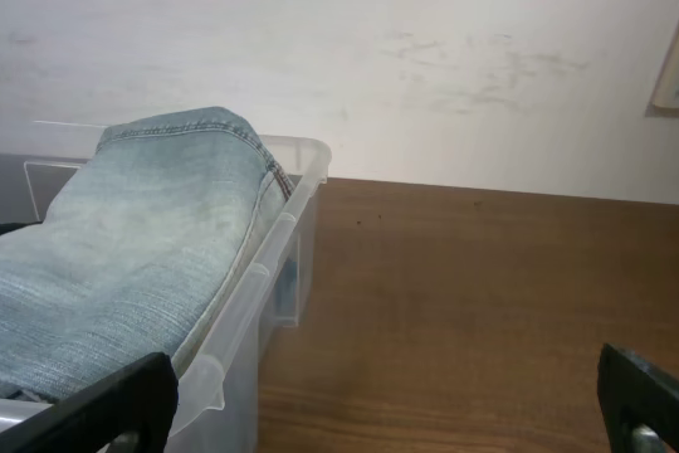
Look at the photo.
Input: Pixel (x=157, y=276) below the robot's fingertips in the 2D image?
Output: no
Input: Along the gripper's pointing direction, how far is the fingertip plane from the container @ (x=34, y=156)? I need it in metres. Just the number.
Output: 0.292
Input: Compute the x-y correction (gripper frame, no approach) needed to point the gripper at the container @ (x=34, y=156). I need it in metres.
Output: left by 0.312 and down by 0.026
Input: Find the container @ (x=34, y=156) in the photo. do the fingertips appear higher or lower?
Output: lower
